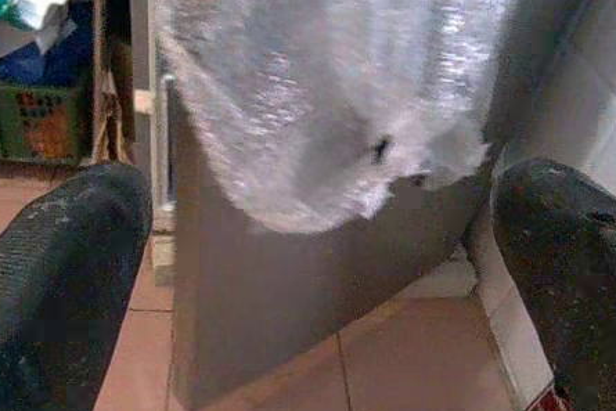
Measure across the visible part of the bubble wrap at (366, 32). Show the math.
Real size ≈ 25.6 cm
Opposite edges: (158, 32), (500, 32)
Size in the image = 500 − 158 = 342 px
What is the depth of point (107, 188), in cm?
8.9
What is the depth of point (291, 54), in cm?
39.7
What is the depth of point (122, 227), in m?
0.088
